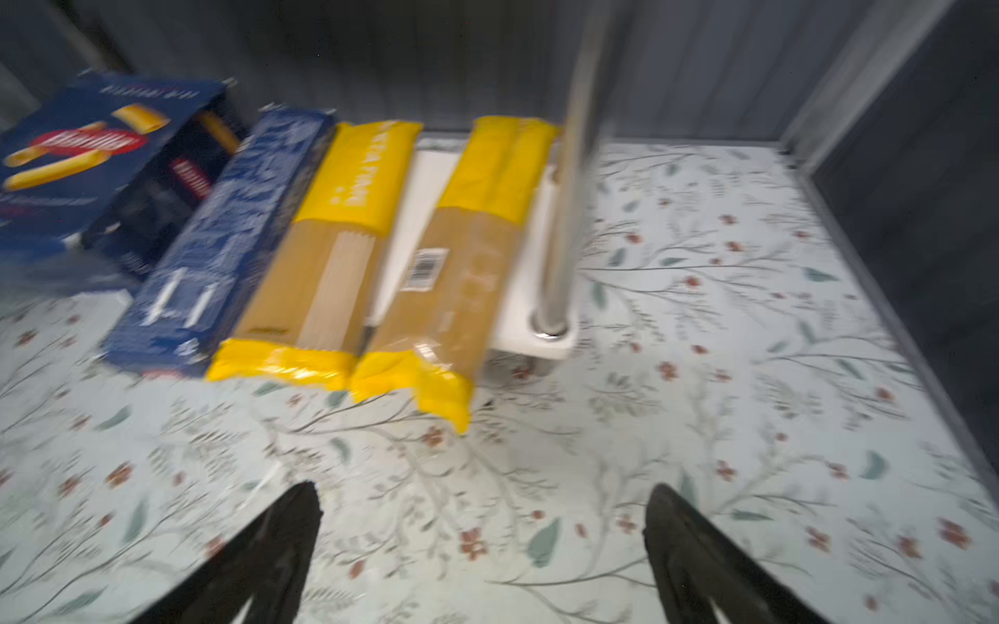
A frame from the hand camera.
Pick whichever of the Barilla box at column 112, row 161 and the yellow Pastatime bag at column 296, row 339 is closer to the fingertips.
yellow Pastatime bag
